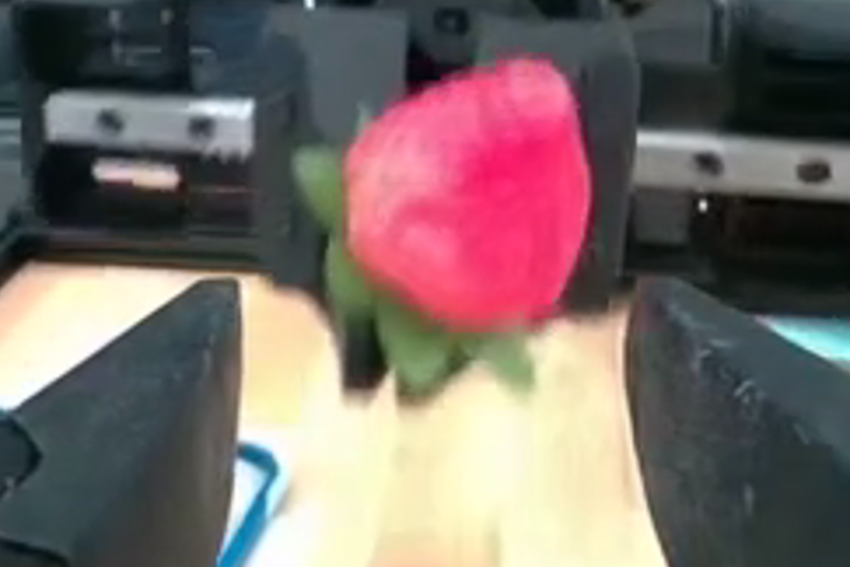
- Looking at the red strawberry located at <463, 169>, how wide is it?
- Measured across, the red strawberry located at <463, 169> comes to 3 cm.
